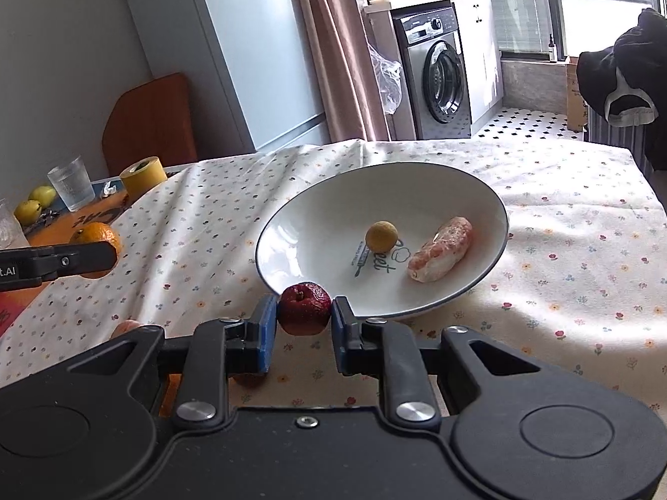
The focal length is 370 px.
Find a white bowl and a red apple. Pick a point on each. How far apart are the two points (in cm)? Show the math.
White bowl: pixel (314, 237), depth ≈ 34.7 cm
Red apple: pixel (305, 305), depth ≈ 12.8 cm
Gap across the image ≈ 1.3 cm
Depth gap = 34.7 − 12.8 = 21.9 cm
Total distance = √(gap across the image² + depth gap²) = √(1.3² + 21.9²) = 21.9 cm
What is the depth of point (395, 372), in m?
0.071
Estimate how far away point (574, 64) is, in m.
1.703
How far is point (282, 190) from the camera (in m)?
0.452
